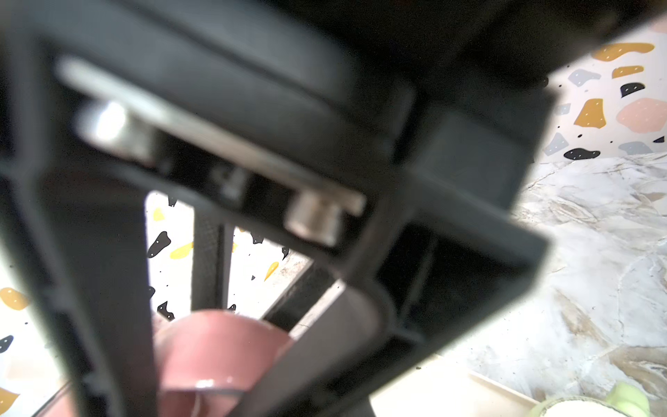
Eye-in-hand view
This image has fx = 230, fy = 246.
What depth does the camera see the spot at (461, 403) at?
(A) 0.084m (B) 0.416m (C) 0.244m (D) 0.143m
C
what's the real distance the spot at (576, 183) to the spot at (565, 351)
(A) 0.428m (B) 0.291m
B
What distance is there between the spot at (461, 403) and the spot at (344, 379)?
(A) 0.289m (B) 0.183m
A
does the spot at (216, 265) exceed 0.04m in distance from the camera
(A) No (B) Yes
B
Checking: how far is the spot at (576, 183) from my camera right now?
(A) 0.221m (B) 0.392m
B
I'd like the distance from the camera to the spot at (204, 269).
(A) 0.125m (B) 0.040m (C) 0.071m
C
